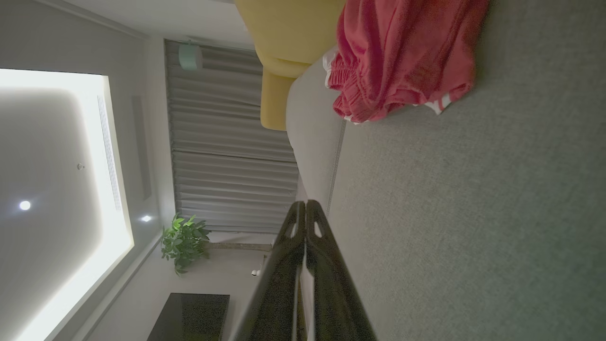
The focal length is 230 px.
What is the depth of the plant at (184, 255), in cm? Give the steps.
Actual size ≈ 71.6 cm
Edges: (183, 273), (186, 222)
Size in pixels = √((186 − 183)² + (273 − 222)²) = 51 px
Distance = focal length × actual size / size in pixels = 230 × 71.6 / 51 = 322.9 cm
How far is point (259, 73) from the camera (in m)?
3.33
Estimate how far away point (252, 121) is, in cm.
356.8
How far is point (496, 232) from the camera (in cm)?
12.3
